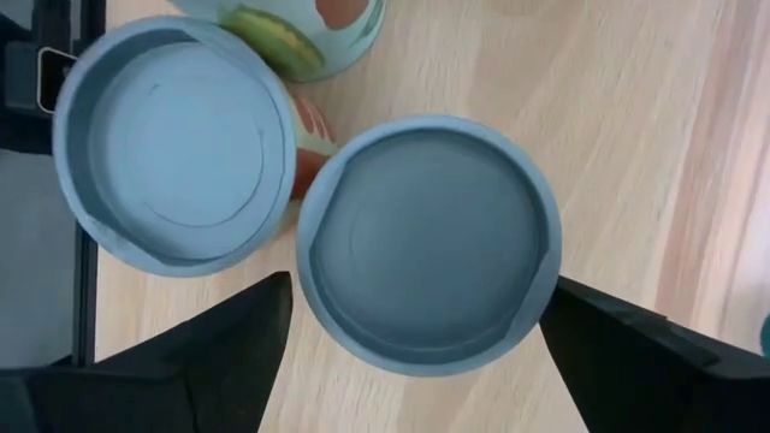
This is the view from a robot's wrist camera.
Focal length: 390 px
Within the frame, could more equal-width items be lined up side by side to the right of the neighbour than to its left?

Yes

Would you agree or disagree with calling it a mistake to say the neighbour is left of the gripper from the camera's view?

Disagree

